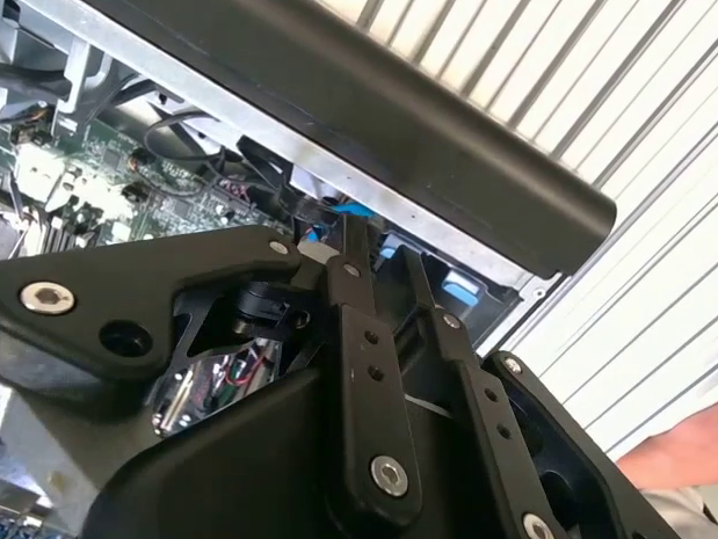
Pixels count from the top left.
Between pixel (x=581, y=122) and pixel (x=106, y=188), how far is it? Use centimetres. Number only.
34.3
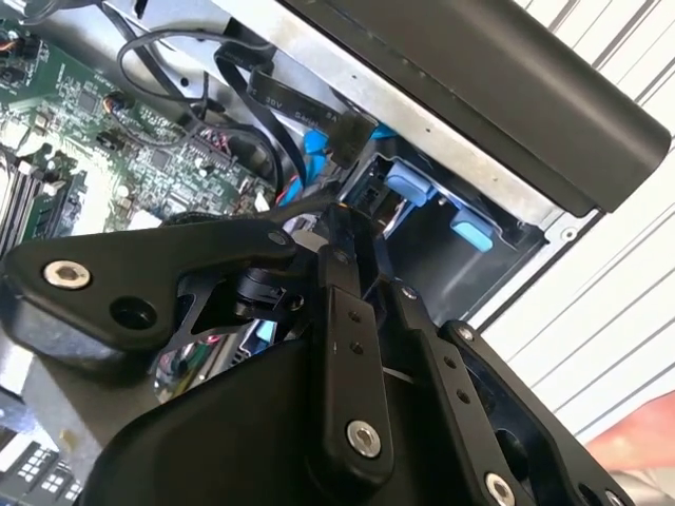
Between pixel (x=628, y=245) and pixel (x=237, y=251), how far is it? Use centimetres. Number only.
32.3
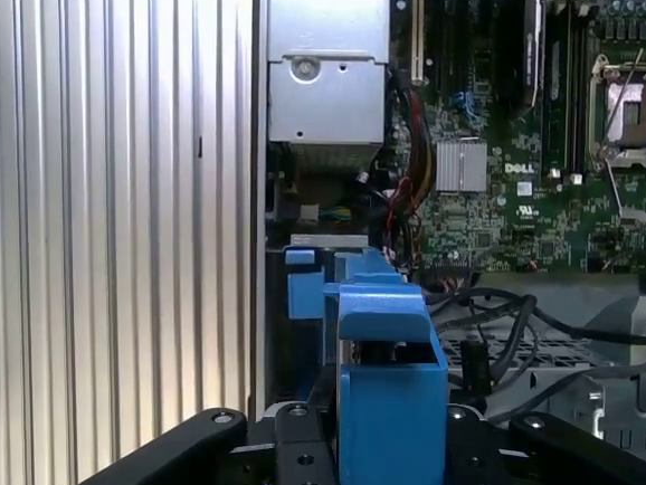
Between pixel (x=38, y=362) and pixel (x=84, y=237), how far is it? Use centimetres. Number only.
12.1
